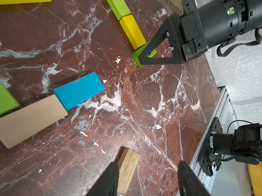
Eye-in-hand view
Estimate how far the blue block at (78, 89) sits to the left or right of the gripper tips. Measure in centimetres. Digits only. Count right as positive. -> -9.7
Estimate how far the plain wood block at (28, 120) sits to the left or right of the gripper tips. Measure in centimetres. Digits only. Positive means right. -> -13.2
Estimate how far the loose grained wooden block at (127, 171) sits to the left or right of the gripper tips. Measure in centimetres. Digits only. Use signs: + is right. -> -3.4
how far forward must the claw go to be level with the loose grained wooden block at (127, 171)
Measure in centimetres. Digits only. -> 6.5
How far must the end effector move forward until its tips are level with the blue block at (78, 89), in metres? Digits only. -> 0.094
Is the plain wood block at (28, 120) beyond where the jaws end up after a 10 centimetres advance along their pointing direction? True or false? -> false
